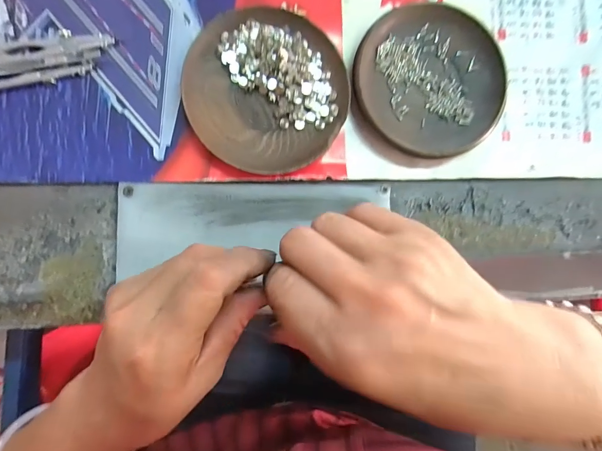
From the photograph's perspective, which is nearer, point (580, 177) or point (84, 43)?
point (84, 43)

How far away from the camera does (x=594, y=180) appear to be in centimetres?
31.2

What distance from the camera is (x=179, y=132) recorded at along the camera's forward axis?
252 millimetres

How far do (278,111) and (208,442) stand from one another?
0.972 ft

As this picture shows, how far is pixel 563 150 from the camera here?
0.30 meters

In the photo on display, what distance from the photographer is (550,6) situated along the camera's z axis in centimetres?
30.4

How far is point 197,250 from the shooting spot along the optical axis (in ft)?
0.57

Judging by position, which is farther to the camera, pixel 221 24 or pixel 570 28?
pixel 570 28

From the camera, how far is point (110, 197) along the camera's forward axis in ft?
0.80

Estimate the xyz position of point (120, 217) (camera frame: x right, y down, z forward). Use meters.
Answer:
(-0.126, -0.006, 0.238)

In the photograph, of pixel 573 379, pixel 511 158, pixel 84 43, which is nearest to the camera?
pixel 573 379

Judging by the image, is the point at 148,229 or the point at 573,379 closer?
the point at 573,379

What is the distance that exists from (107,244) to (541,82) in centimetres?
36.0

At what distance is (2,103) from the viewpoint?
0.23m

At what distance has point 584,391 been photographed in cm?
14.5

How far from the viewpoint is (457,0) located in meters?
0.29

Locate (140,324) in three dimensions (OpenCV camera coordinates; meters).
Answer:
(-0.070, 0.043, 0.150)

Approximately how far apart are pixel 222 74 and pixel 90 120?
100 mm

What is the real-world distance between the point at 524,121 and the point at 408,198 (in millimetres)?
114

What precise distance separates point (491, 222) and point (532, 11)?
176mm

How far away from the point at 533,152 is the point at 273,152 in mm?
208

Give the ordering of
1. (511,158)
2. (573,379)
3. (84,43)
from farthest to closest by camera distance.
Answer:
(511,158), (84,43), (573,379)

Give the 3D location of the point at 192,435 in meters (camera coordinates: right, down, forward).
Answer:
(-0.101, 0.195, 0.322)
